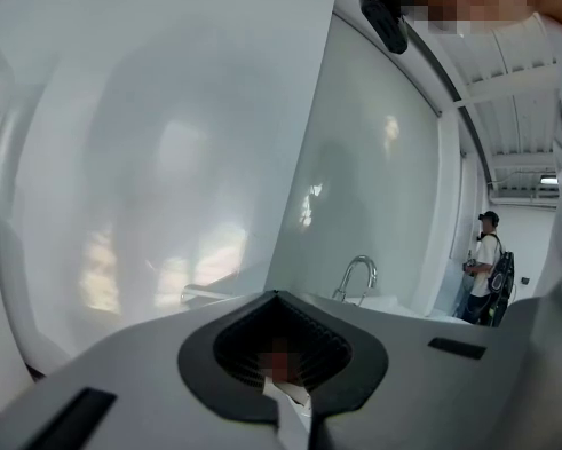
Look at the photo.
Give me the depth of the point at (223, 166).
Options: 451 mm | 237 mm
=> 451 mm
Give me the depth of the point at (398, 235).
Options: 1101 mm | 2350 mm
=> 1101 mm
Give me the depth of the point at (314, 261).
Options: 1553 mm | 2990 mm | 5758 mm | 806 mm
=> 806 mm
Give me the depth of the point at (238, 58).
Options: 154 mm | 411 mm | 672 mm | 251 mm
=> 411 mm
Give me the depth of the point at (396, 151).
Options: 490 mm | 4263 mm | 1007 mm | 2072 mm
=> 1007 mm
Give me the depth of the point at (260, 276).
Options: 892 mm | 538 mm
=> 538 mm
